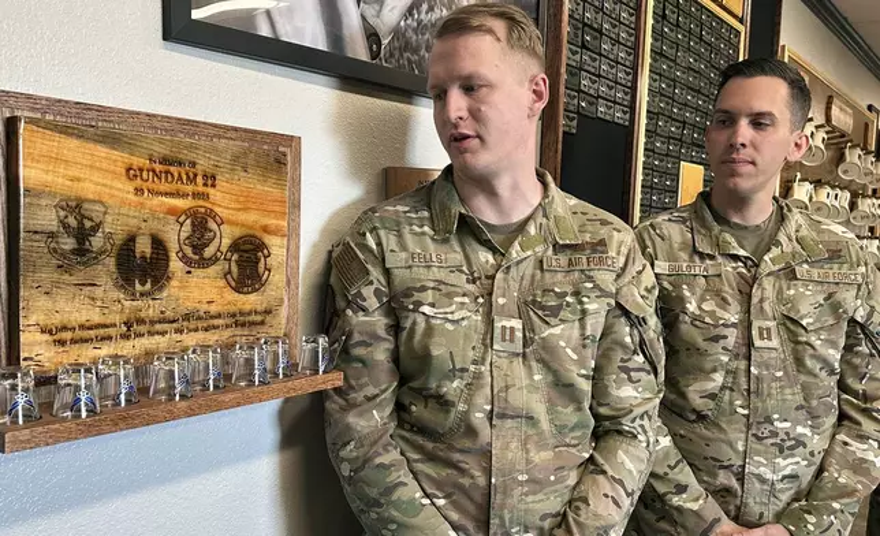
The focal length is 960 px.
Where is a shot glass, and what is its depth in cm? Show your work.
Pixel: (77, 391)
Opposite edges: (73, 417), (82, 363)
Apparent size = sqrt((82 - 73)^2 + (417 - 363)^2) = 55 px
Real size ≈ 5.1 cm
Distance = focal length * real size / apparent size = 960 * 5.1 / 55 = 89.0 cm
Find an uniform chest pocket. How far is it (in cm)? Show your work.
Pixel: (566, 350)
Opposite edges: (563, 445), (569, 283)
Apparent size = sqrt((569 - 563)^2 + (445 - 283)^2) = 162 px
Real size ≈ 19.5 cm
Distance = focal length * real size / apparent size = 960 * 19.5 / 162 = 115.6 cm
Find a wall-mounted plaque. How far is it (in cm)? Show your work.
Pixel: (142, 239)
Opposite edges: (8, 245), (295, 231)
Apparent size = sqrt((295 - 8)^2 + (245 - 231)^2) = 287 px
Real size ≈ 28.9 cm
Distance = focal length * real size / apparent size = 960 * 28.9 / 287 = 96.7 cm
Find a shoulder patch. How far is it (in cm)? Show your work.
Pixel: (350, 267)
Opposite edges: (342, 242), (357, 290)
Apparent size = sqrt((357 - 342)^2 + (290 - 242)^2) = 50 px
Real size ≈ 5.9 cm
Distance = focal length * real size / apparent size = 960 * 5.9 / 50 = 113.3 cm
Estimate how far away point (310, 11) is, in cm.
112.3
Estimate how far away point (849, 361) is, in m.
1.41
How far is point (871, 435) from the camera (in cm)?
138.2
